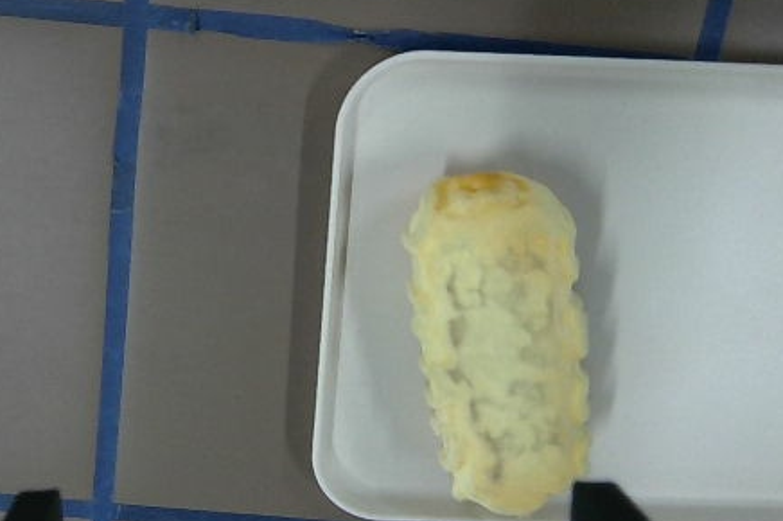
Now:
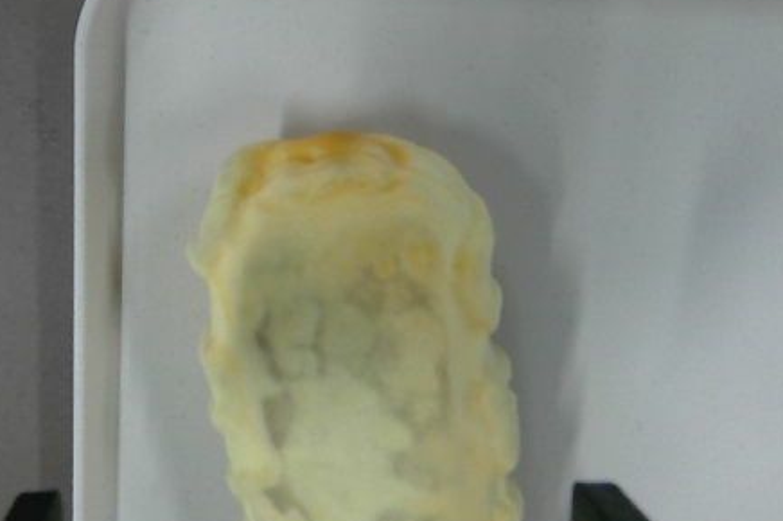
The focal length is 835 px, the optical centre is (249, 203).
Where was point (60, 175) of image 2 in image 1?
[312, 196]
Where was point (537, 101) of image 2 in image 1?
[593, 149]
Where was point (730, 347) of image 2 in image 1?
[703, 289]
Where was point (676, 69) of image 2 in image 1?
[672, 130]
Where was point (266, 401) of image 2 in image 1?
[450, 321]
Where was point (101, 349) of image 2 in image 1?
[333, 298]
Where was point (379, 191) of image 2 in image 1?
[515, 207]
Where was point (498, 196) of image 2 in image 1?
[569, 204]
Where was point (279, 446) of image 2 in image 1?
[456, 346]
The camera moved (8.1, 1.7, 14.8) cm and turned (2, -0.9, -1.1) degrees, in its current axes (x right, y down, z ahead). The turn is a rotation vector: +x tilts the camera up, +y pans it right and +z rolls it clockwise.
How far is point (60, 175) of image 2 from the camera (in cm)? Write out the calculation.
In image 1: (312, 196)
Lens distortion: small
Without the rotation = (312, 196) rotated by (-2, 0.9, 1.1) degrees = (325, 227)
Shift in x = 325 - 60 = 265 px
Pixels from centre = 325 - 249 = 76 px
Depth = (focal length * move right - pixels from centre * move ahead) / shift = (835 * 8.1 - 76 * 14.8) / 265 = (6763.5 - 1124.8) / 265 = 5638.7 / 265 = 21.3 cm
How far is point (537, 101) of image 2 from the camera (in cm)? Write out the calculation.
In image 1: (593, 149)
Lens distortion: small
Without the rotation = (593, 149) rotated by (-2, 0.9, 1.1) degrees = (609, 185)
Shift in y = 185 - 101 = 84 px
Pixels from centre = 185 - 203 = -18 px
Depth = (focal length * move down - pixels from centre * move ahead) / shift = (835 * 1.7 - (-18) * 14.8) / 84 = (1419.5 - (-266.4)) / 84 = 1685.9 / 84 = 20.1 cm
